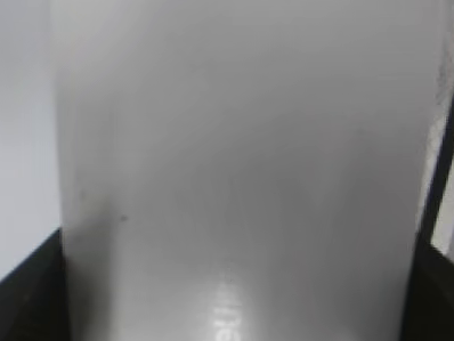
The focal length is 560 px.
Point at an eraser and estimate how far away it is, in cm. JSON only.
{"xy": [244, 147], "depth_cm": 8.9}
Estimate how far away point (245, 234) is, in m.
0.09
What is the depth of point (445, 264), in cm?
9.7
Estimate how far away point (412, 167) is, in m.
0.09
